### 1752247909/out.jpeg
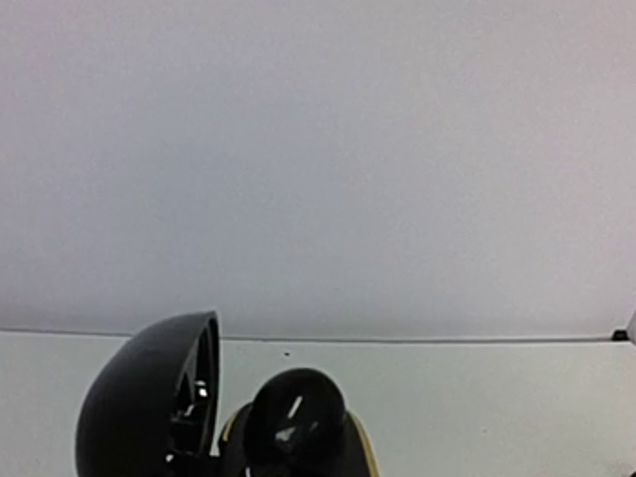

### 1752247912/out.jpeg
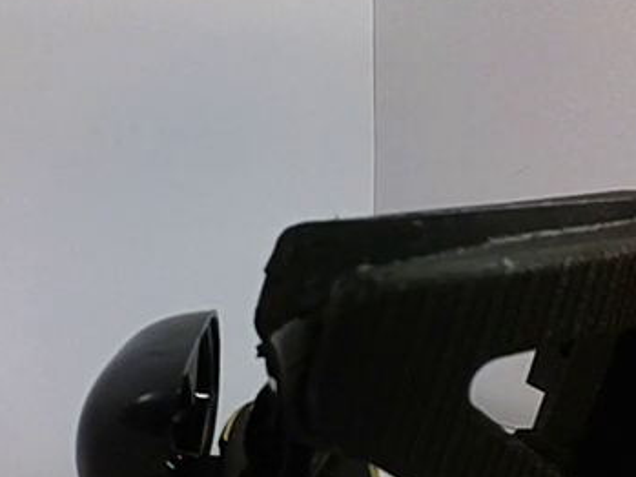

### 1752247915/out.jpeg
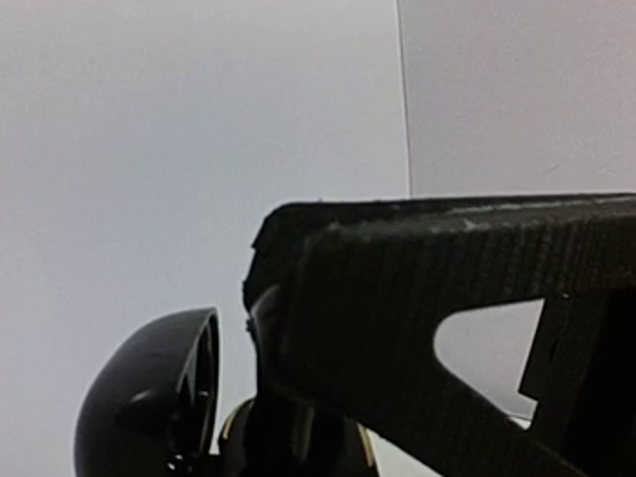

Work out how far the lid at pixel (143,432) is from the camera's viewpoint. 7.2 cm
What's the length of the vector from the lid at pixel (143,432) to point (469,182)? 89.4 cm
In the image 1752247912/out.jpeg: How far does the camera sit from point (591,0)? 74.0 cm
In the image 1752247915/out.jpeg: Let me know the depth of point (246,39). 71.2 cm
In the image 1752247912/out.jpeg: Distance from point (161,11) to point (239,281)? 34.5 cm
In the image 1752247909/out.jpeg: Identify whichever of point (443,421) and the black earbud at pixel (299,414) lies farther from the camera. Point (443,421)
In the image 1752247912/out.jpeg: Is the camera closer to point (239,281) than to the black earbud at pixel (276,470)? No
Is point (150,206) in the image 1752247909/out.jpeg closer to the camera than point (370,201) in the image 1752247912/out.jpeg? Yes
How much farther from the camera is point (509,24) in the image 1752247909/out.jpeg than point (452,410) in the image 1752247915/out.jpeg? 55.2 cm
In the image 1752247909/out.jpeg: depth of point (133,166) 54.7 cm
